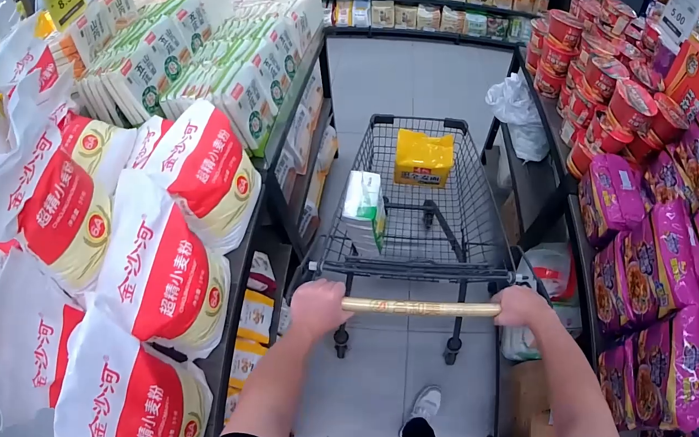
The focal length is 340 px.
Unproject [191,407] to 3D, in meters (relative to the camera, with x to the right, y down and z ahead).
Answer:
(-0.302, 0.355, 0.510)

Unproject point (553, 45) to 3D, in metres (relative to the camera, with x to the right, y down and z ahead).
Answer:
(0.653, -0.557, 0.837)

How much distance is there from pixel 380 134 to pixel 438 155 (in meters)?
0.25

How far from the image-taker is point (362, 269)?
36.77 inches

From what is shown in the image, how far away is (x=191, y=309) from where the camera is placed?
54.4cm

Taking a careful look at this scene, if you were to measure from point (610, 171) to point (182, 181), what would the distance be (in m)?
0.99

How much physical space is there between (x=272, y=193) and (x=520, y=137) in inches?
41.36

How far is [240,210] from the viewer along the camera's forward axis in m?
0.75

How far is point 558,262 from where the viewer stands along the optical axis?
3.184ft

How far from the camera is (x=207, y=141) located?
66.6cm

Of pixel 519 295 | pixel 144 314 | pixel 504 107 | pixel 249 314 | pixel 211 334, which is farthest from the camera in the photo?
pixel 504 107

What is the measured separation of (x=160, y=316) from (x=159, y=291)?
45mm

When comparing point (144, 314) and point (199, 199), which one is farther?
point (199, 199)

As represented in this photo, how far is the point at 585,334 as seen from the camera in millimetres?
649

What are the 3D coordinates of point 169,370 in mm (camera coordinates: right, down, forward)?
(-325, 274, 497)

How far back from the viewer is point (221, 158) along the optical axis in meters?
0.67

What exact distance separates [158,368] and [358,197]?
2.139ft

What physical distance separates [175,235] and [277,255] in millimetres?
649

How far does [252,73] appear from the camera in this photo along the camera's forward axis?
0.80m

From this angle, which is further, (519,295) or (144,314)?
(519,295)

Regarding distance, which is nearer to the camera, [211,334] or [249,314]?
[211,334]

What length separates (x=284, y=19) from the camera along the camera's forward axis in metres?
0.92

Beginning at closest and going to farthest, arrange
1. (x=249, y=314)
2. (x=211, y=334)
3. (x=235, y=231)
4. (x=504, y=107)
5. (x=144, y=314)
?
(x=144, y=314) → (x=211, y=334) → (x=235, y=231) → (x=249, y=314) → (x=504, y=107)
